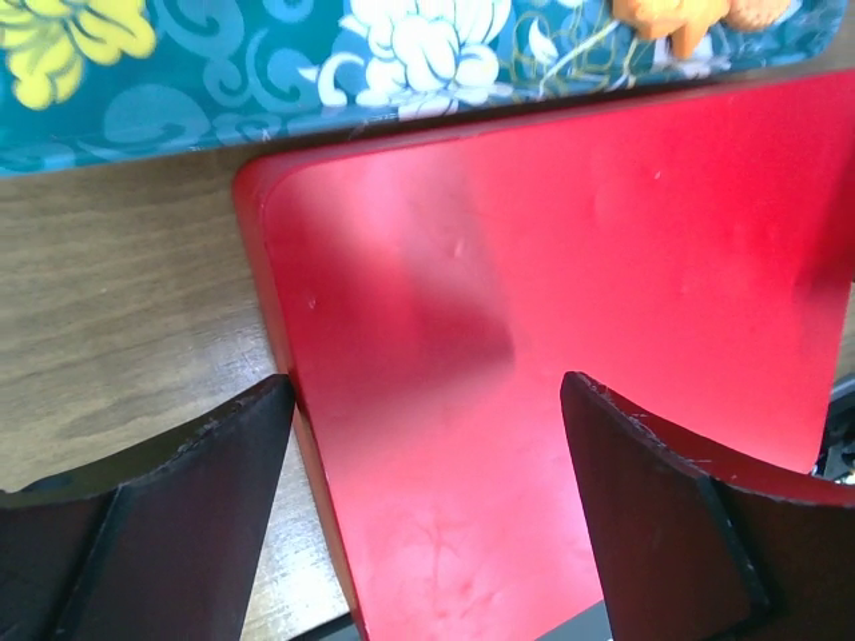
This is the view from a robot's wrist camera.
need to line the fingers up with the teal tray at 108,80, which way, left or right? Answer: From what I can see, left.
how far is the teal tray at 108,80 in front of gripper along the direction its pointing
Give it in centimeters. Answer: It's 6.8 cm.
